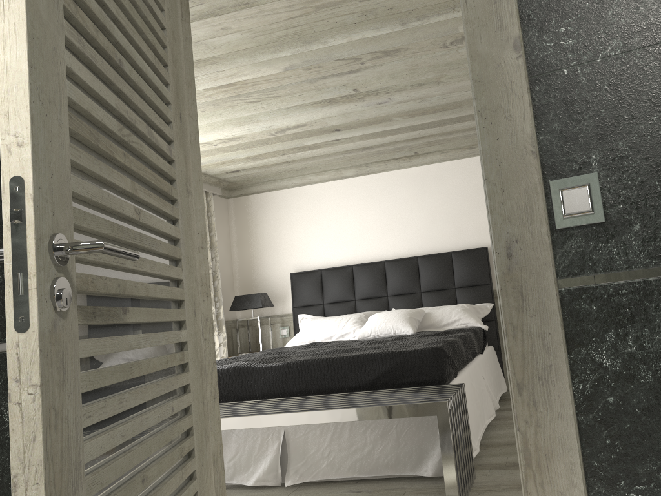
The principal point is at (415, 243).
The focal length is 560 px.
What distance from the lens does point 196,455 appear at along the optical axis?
5.80 feet

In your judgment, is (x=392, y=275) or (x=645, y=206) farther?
(x=392, y=275)

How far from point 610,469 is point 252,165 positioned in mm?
5495

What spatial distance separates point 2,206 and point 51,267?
128 mm

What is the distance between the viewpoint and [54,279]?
1.01 m

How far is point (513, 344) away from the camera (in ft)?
4.90

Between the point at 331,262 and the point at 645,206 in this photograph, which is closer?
the point at 645,206

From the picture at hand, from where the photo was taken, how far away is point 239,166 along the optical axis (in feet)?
20.3

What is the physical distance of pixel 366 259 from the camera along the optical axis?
6.75 meters

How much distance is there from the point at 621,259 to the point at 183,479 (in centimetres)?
136

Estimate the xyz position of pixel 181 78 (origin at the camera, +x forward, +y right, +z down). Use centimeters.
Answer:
(204, -85, -60)

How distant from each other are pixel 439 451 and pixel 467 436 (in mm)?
241

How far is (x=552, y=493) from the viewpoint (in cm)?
143

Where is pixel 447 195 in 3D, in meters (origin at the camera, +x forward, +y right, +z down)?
(6.58, 0.37, -0.56)

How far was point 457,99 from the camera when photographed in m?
4.92

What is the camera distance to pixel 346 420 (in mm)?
2973

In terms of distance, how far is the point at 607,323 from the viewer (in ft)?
4.66

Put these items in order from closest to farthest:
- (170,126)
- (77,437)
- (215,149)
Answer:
(77,437)
(170,126)
(215,149)

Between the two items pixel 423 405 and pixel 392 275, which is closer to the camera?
pixel 423 405

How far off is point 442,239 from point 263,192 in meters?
2.38

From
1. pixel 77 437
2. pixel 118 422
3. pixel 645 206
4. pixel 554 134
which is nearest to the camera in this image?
pixel 77 437

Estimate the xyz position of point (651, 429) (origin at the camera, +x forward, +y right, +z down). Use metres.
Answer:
(1.36, 0.57, 0.45)

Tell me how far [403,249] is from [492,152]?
5.13 metres
